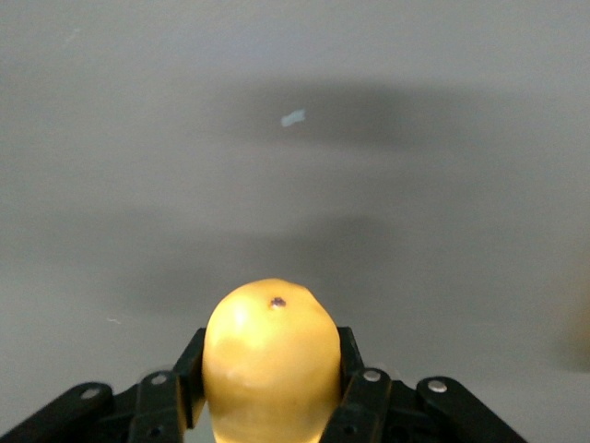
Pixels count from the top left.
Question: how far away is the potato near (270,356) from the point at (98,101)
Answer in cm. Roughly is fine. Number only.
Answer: 18

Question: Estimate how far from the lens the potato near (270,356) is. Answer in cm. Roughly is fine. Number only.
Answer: 12

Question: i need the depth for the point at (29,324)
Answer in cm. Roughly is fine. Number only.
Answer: 29

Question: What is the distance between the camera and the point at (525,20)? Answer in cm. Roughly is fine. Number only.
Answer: 20

